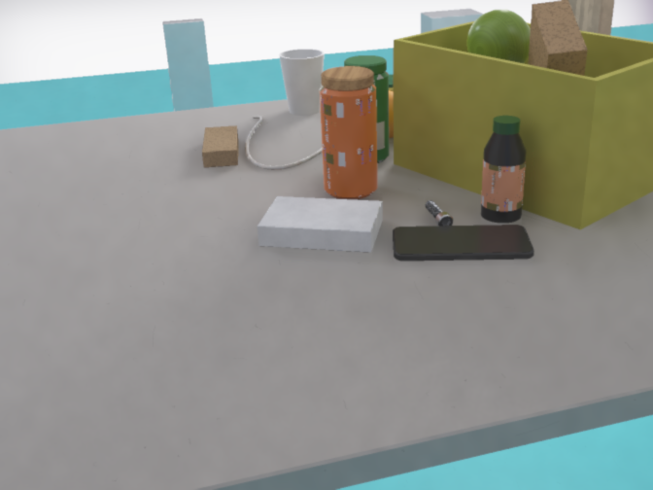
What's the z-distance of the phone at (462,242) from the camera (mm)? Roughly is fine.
848 mm.

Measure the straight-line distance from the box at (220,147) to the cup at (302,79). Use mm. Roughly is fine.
235 mm.

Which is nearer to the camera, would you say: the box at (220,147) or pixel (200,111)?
The box at (220,147).

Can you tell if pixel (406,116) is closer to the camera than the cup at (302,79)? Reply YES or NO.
YES.

